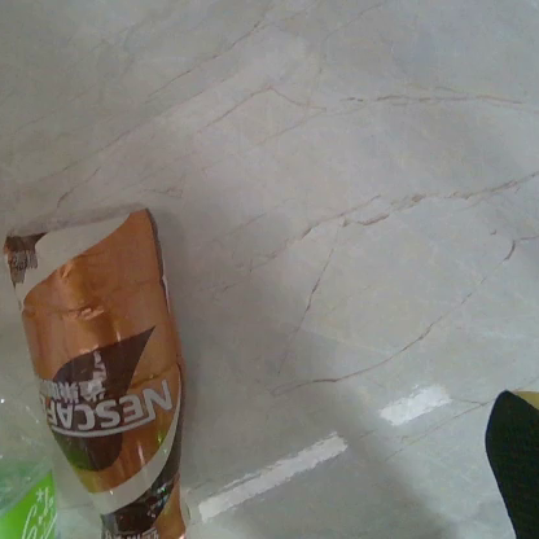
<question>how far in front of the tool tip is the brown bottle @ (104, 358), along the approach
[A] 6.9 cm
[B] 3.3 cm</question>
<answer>[A] 6.9 cm</answer>
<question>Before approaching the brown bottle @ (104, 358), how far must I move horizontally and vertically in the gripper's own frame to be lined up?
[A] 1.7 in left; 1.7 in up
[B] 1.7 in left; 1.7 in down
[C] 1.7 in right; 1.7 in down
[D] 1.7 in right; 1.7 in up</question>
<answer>[B] 1.7 in left; 1.7 in down</answer>
